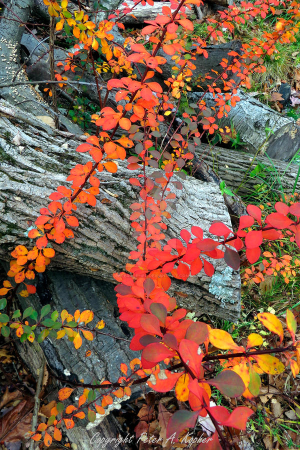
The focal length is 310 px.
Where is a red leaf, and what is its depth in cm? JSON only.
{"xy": [228, 383], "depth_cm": 23.5}
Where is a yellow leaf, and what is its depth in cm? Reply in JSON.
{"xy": [222, 340], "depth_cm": 25.8}
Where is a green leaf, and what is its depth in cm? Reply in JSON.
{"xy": [254, 382], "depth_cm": 26.3}
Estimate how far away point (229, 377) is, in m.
0.24
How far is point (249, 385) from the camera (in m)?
0.26
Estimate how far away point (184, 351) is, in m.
0.24
